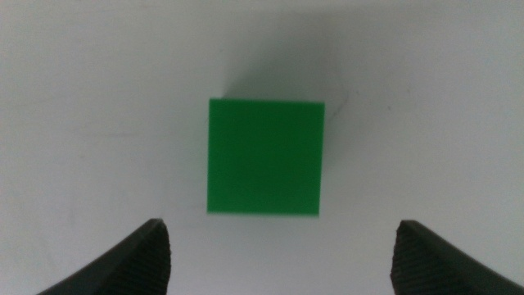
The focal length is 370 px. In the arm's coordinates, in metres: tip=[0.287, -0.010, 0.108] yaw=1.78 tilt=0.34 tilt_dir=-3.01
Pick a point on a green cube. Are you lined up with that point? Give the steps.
Green cube: pixel (264, 156)
Going straight down, the gripper lands at: (272, 223)
Offset right in the image ≈ -0.004 m
Offset up in the image ≈ 0.028 m
Image right, in the arm's axes = (cos(yaw), sin(yaw)) = (cos(1.78), sin(1.78)) = (-0.208, 0.978)
Image up, in the arm's axes = (-sin(yaw), cos(yaw)) = (-0.978, -0.208)
Move = offset right × image right + offset up × image up = -0.004 × (-0.208, 0.978) + 0.028 × (-0.978, -0.208) = (-0.027, -0.010) m
Goal = tip + move = (0.287, -0.010) + (-0.027, -0.010) = (0.260, -0.020) m
Length of the move = √((-0.027)² + (-0.010)²) = 0.029 m
Lined up (within 0.02 m)? 0.029 ≥ 0.02, so no
